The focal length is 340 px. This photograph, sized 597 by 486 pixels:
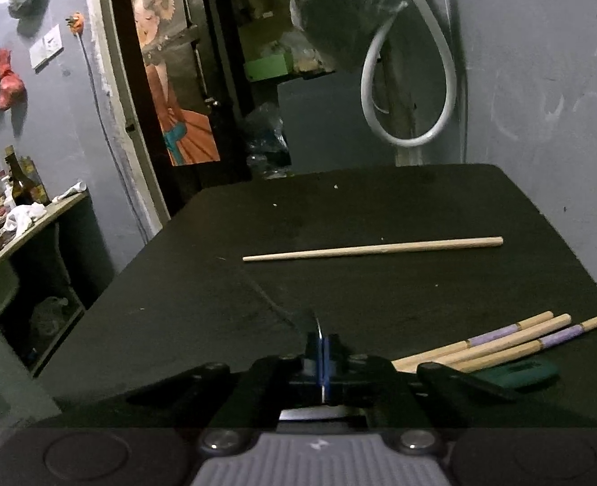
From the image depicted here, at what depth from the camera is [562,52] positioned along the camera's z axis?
7.43 inches

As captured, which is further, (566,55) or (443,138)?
(443,138)

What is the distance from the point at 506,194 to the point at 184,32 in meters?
1.633

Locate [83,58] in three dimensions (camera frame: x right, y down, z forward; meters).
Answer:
(-0.635, -0.545, 0.716)

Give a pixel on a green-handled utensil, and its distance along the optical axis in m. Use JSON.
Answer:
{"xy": [518, 374], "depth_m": 0.143}

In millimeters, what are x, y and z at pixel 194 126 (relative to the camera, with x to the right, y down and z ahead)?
(-545, -613, 1615)

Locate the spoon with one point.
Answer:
(313, 324)

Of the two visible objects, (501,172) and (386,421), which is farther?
(501,172)

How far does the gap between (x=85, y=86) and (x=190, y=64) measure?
0.801m

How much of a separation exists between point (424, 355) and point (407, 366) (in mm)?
13

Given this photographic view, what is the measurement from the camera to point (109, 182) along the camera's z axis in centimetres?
90.9

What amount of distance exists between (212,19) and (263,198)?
4.614 feet

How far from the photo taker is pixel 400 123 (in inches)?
27.45

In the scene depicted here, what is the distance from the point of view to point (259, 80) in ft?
5.815

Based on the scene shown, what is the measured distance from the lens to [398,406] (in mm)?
64

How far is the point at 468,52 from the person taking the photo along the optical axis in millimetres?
467

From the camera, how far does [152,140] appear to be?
0.923m

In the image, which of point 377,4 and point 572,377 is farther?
point 377,4

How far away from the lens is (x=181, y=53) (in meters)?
1.417
